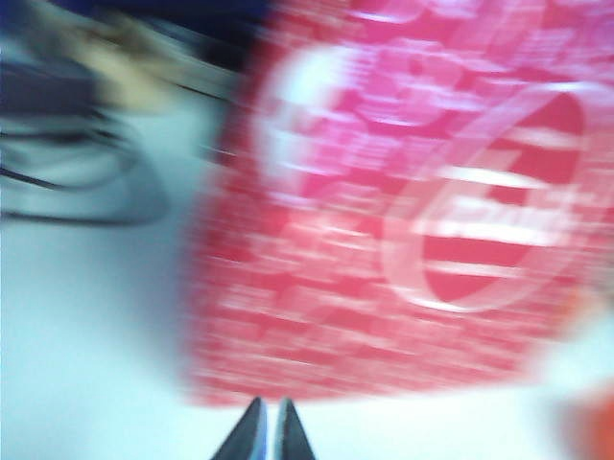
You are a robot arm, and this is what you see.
**which one closer to camera, the point at (76, 379) or the point at (324, 411)?
A) the point at (76, 379) B) the point at (324, 411)**
A

**Depth estimate for the point at (43, 251), please.
A) 38 cm B) 25 cm**
B

**If you measured straight from the point at (401, 418) to the point at (47, 219) with a ruler, what would you get?
A) 12 cm B) 25 cm**
B

